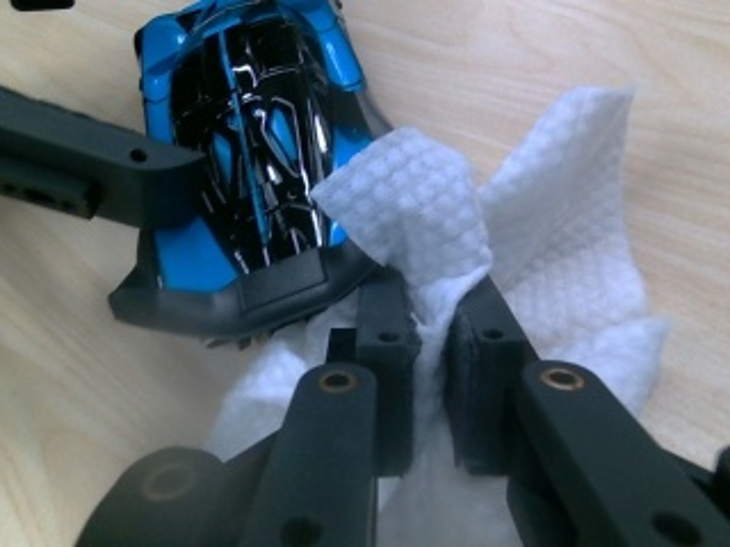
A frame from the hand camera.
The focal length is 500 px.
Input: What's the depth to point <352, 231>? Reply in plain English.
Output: From the lens, point <352, 231> is about 3.5 inches away.
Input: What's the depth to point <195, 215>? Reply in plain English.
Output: From the lens, point <195, 215> is about 4.4 inches away.
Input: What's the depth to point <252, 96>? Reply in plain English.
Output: From the lens, point <252, 96> is about 4.6 inches away.
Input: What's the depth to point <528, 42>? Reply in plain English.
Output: From the lens, point <528, 42> is about 5.9 inches away.
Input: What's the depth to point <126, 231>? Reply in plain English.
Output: From the lens, point <126, 231> is about 6.1 inches away.
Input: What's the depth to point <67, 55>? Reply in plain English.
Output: From the lens, point <67, 55> is about 8.5 inches away.
